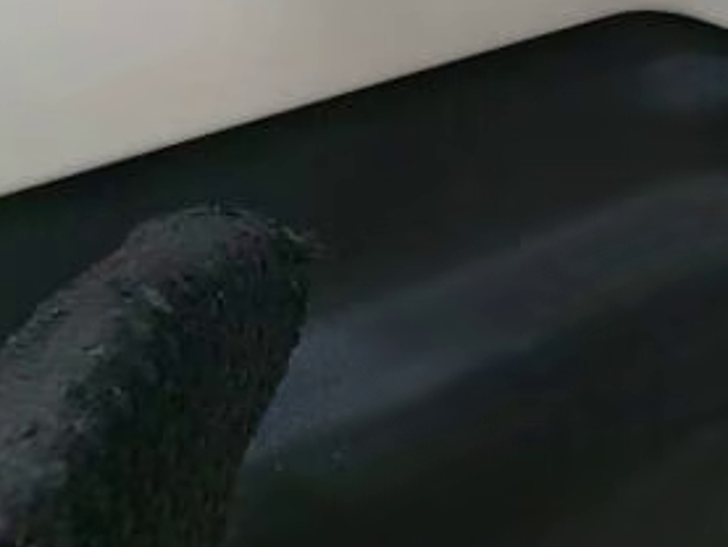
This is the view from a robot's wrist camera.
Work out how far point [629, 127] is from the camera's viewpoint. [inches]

6.6 in from the camera.

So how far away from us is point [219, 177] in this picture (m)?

Depth: 0.162 m.

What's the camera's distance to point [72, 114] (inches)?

Around 5.9 in.

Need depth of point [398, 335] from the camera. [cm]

Estimated at 14.8 cm.

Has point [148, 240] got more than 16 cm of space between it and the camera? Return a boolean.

false

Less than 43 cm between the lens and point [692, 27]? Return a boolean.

true

